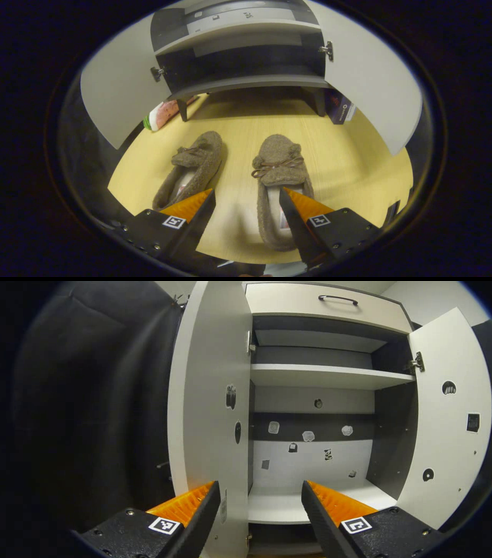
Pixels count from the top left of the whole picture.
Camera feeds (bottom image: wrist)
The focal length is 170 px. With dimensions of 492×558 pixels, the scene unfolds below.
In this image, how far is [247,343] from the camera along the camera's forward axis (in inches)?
13.10

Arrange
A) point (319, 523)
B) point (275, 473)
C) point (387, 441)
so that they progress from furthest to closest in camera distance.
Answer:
point (275, 473) > point (387, 441) > point (319, 523)

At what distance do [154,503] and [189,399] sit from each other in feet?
2.662

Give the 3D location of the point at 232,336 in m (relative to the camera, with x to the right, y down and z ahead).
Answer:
(-0.023, -0.138, 0.222)

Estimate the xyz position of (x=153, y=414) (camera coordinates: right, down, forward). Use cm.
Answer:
(-43.7, -2.3, 71.8)

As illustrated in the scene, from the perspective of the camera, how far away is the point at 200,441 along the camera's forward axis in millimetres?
147

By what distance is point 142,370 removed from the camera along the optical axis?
641 millimetres

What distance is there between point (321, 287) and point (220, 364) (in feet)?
1.553

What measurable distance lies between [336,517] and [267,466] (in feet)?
1.919

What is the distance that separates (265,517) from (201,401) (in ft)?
1.599

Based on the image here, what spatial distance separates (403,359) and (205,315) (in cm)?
57.2

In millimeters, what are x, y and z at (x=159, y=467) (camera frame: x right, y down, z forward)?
(-422, 265, 721)

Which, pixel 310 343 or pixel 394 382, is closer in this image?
pixel 394 382

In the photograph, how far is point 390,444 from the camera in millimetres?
429

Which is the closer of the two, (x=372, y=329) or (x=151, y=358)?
(x=372, y=329)

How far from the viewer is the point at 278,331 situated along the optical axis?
0.463 metres

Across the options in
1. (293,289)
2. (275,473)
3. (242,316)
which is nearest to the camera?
(242,316)

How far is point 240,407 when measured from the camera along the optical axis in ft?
0.989

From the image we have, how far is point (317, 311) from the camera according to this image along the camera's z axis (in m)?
0.334

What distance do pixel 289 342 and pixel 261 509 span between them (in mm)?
677

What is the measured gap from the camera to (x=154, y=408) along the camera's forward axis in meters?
0.721

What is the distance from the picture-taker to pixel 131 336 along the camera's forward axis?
54.4cm

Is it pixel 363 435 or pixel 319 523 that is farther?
pixel 363 435
